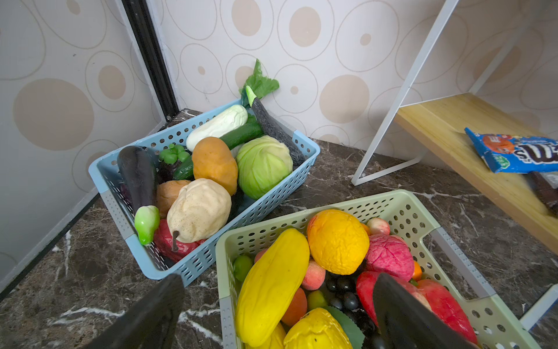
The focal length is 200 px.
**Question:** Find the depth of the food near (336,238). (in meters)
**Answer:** Close to 0.219 m.

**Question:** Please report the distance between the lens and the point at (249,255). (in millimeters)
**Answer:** 287 mm, roughly.

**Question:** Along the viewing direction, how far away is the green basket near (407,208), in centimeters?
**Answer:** I'd say 30.2 cm.

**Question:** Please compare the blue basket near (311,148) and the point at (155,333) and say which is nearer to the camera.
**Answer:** The nearer one is the point at (155,333).

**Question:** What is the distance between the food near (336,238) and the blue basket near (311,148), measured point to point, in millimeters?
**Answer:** About 171 mm apart.

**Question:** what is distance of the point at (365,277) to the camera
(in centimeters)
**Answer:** Maybe 23.4 cm.

